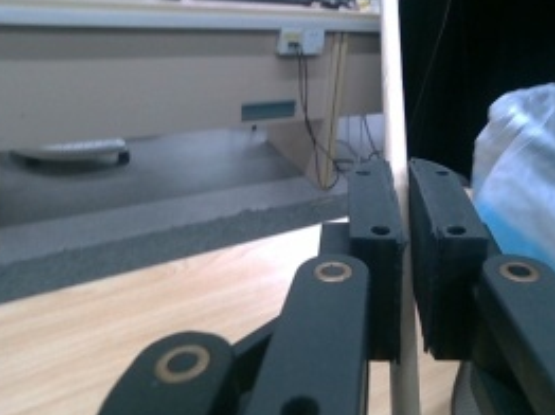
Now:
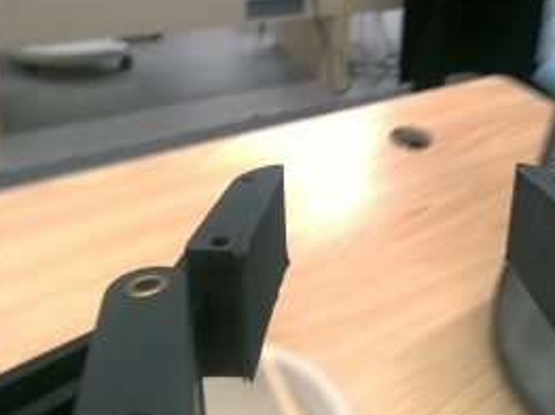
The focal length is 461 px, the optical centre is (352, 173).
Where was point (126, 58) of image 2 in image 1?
[124, 153]
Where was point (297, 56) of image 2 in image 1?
[287, 153]
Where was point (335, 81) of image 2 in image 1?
[323, 177]
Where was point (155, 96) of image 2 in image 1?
[149, 190]
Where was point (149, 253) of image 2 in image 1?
hidden
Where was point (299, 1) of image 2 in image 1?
[291, 106]
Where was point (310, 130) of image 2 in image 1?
[298, 239]
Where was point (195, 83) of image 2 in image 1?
[189, 178]
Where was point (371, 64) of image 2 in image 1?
[357, 161]
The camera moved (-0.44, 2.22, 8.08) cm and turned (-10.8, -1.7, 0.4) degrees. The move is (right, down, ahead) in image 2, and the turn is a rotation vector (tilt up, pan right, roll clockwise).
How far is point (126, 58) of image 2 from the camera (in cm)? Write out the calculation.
Same point in image 1: (124, 153)
Lens distortion: small
Without the rotation = (124, 153) rotated by (10.8, 1.7, -0.4) degrees = (135, 67)
Parallax in x = 135 - 126 = 9 px, too small to triangulate
Estimated depth: about 186.1 cm
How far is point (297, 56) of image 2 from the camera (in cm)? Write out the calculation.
Same point in image 1: (287, 153)
Lens distortion: small
Without the rotation = (287, 153) rotated by (10.8, 1.7, -0.4) degrees = (299, 65)
Parallax in y = 65 - 56 = 9 px, too small to triangulate
Estimated depth: about 206.4 cm
